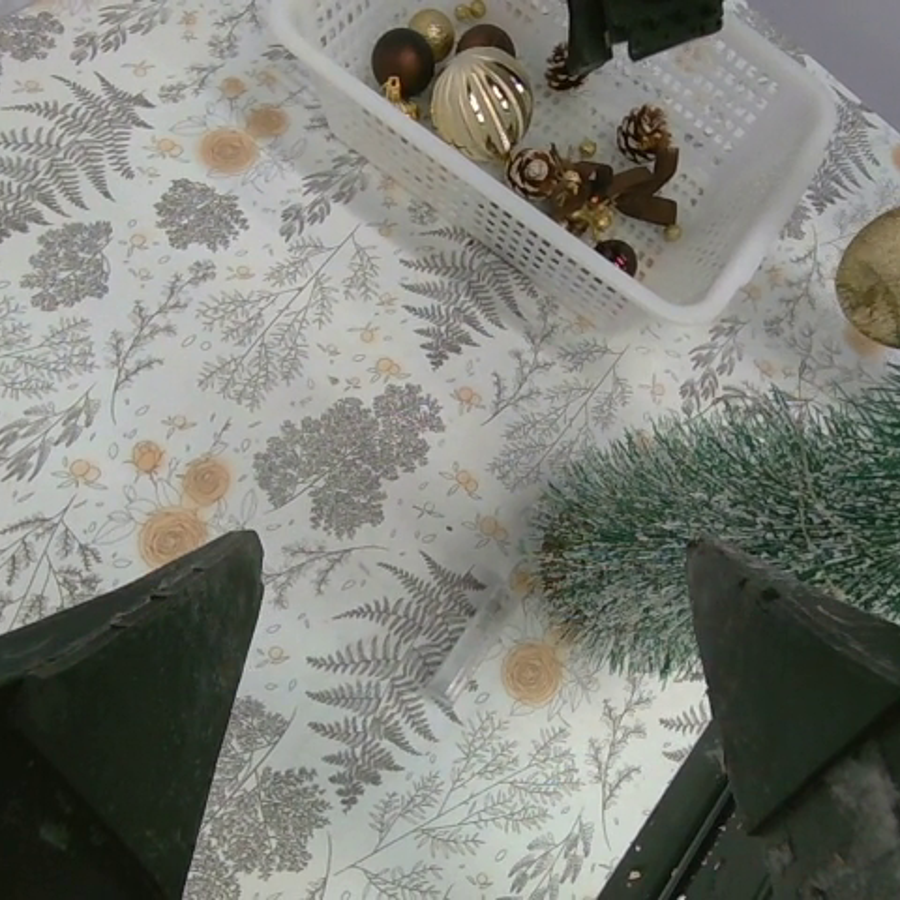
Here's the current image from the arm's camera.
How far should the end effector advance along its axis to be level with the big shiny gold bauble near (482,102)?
17.3 in along the approach axis.
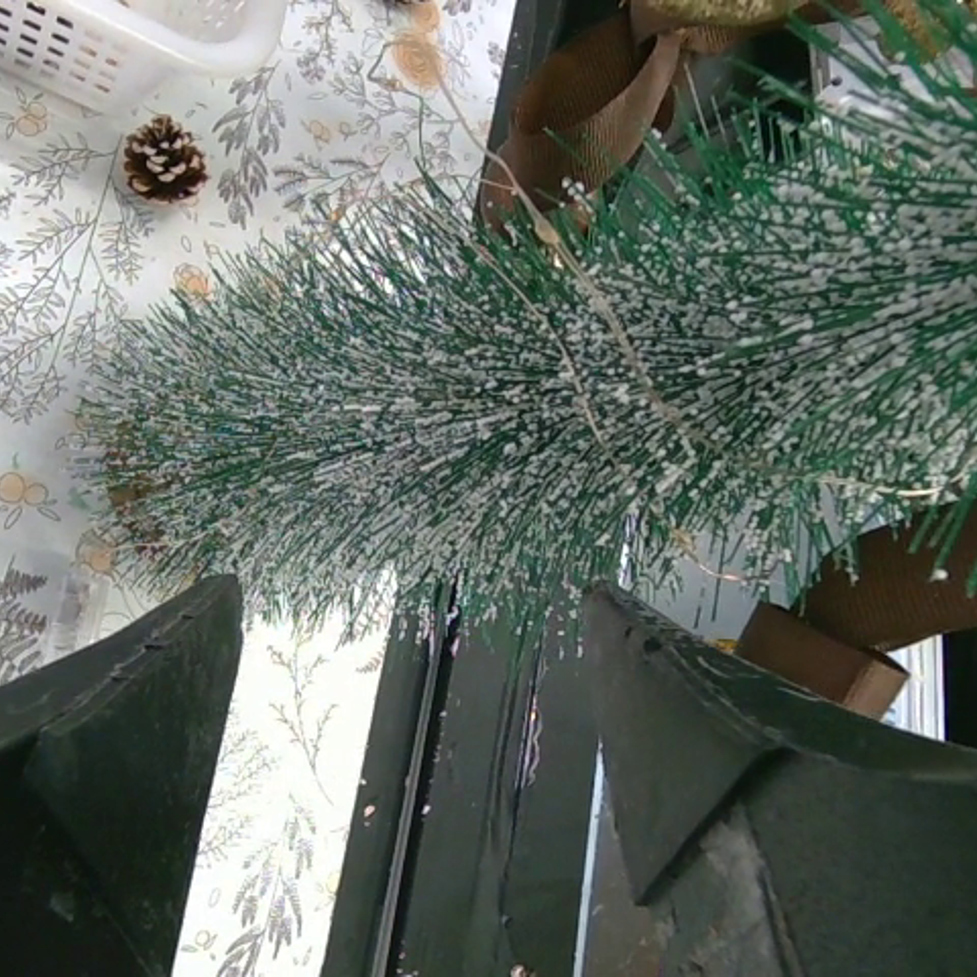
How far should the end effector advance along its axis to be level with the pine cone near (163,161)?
10.7 in along the approach axis.
